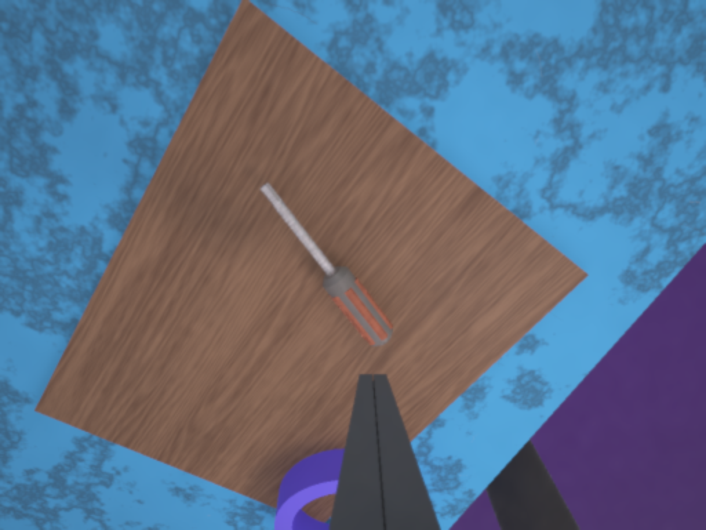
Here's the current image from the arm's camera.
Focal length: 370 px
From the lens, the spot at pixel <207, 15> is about 16.1 cm away.
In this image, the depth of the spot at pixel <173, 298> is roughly 21.4 cm.
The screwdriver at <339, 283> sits 19.4 cm from the camera.
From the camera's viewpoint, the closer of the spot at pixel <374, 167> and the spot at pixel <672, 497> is the spot at pixel <374, 167>.
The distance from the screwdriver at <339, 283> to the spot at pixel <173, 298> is 9.9 cm.
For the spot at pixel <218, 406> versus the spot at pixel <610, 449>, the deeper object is the spot at pixel <610, 449>.
